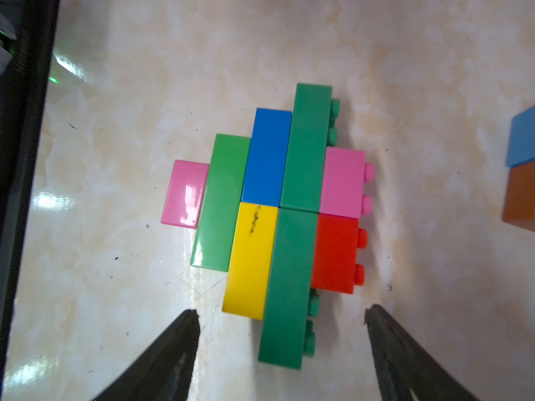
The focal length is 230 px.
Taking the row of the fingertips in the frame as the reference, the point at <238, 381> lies below it.
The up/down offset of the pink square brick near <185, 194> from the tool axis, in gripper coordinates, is 0.038 meters up.
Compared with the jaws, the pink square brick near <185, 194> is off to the left.
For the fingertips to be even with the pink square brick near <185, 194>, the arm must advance 0.038 meters.
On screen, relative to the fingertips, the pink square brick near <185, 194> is higher.
